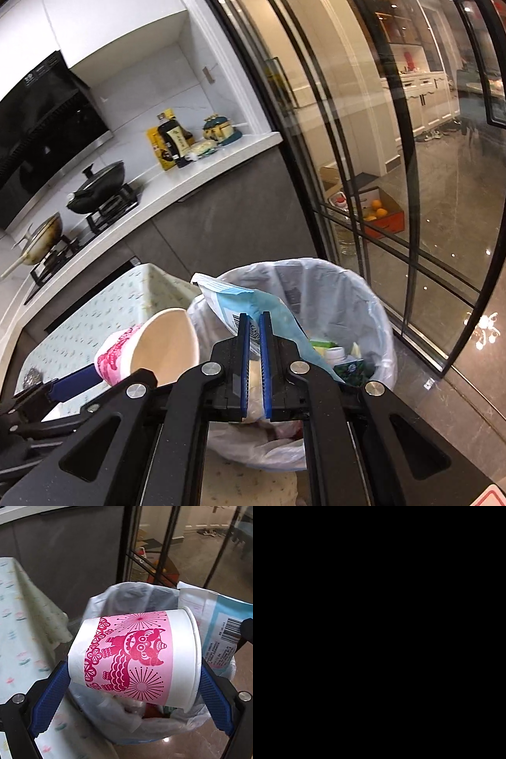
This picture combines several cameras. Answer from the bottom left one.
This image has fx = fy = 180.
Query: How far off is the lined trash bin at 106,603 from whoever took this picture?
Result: 10.9in.
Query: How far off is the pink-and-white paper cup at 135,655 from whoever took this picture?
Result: 4.3in.
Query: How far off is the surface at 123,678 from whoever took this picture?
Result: 4.3in.
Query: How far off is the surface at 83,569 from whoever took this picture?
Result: 33.1in.
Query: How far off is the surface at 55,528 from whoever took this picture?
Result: 23.1in.
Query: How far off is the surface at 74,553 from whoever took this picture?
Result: 29.2in.
